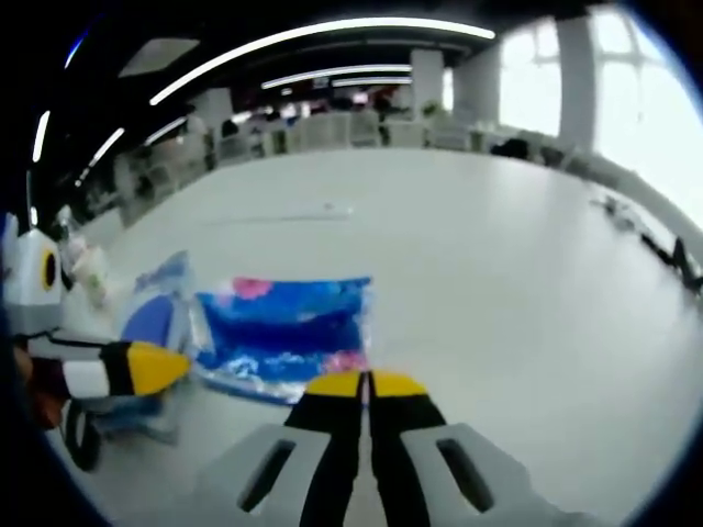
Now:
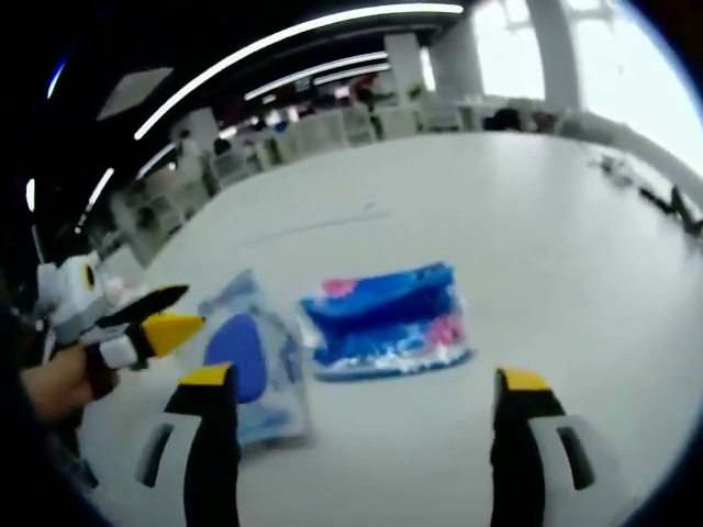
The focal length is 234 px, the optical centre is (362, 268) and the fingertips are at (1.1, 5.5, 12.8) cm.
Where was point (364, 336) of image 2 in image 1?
[255, 349]
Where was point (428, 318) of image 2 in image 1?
[331, 348]
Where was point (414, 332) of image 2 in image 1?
[311, 358]
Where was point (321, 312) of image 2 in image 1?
[216, 312]
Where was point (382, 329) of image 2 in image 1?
[278, 347]
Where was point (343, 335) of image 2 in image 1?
[234, 343]
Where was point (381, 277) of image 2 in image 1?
[301, 283]
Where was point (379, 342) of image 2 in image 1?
[270, 359]
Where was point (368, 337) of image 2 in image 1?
[259, 352]
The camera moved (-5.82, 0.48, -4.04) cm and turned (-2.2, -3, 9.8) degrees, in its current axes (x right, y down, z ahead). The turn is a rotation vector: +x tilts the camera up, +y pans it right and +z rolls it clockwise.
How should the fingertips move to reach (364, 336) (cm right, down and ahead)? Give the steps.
In image 1: (255, 349)
Lens distortion: too large to triangulate
Depth: about 18.7 cm
Right of the camera: about 0.2 cm
Down from the camera: about 5.6 cm
From the fingertips = (right, down, depth) - fingertips = (0.2, 5.6, 18.7) - (1.1, 5.5, 12.8) = (-0.9, 0.1, 5.9) cm
Would closing now pinch that exact spot? no
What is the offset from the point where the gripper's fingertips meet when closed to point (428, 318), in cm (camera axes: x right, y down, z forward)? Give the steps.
In image 1: (331, 348)
Lens distortion: small
Without the rotation = (331, 348) rotated by (2.2, 3, -9.8) degrees = (357, 341)
Parallax in x = 357 - 428 = -71 px
Pixels from centre = 357 - 362 = -5 px
Depth = (focal length * move right - pixels from centre * move ahead) / parallax = (234 * (-5.82) - (-5) * (-4.04)) / (-71) = (-1361.88 - 20.2) / (-71) = -1382.08 / (-71) = 19.5 cm
Right of the camera: about 5.8 cm
Down from the camera: about 4.4 cm
From the fingertips = (right, down, depth) - fingertips = (5.8, 4.4, 19.5) - (1.1, 5.5, 12.8) = (4.7, -1.1, 6.7) cm
Would closing now pinch that exact spot? no
